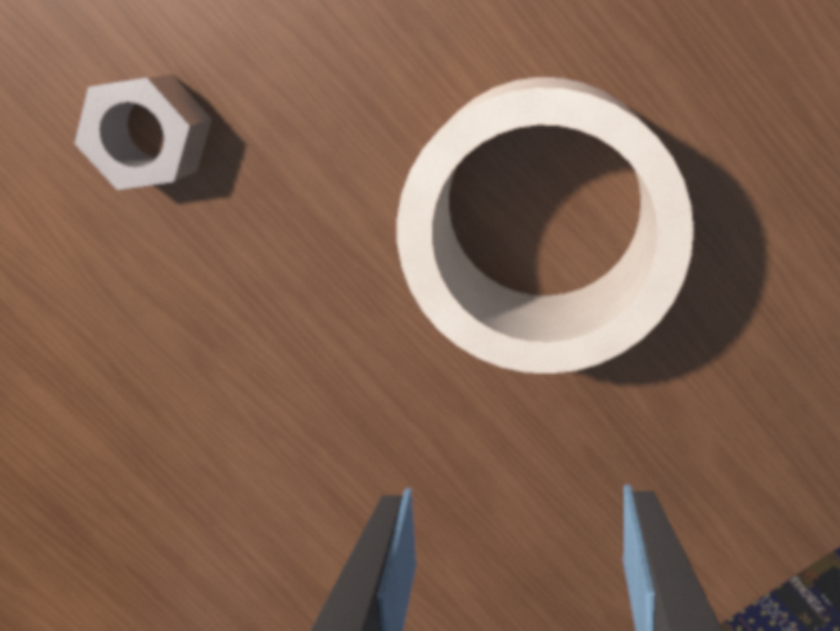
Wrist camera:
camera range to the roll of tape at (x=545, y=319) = 0.297 m
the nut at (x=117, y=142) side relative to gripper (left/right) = Left
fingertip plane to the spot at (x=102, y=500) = 0.203 m
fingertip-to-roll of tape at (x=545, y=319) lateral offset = Right: 0.009 m
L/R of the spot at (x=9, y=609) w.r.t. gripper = Left
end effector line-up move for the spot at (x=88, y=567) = Left: 0.199 m, then down: 0.166 m
